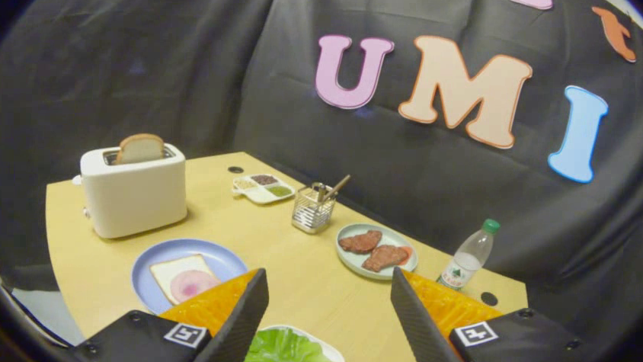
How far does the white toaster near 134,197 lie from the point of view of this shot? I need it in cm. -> It's about 37.3 centimetres away.
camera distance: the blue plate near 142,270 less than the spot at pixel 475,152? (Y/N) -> Y
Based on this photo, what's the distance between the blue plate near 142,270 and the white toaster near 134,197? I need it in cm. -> Looks like 15.6 centimetres.
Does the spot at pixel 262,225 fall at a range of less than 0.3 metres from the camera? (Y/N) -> N
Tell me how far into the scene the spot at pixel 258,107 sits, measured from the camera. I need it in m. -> Its depth is about 1.044 metres.
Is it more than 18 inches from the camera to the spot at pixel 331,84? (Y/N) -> Y
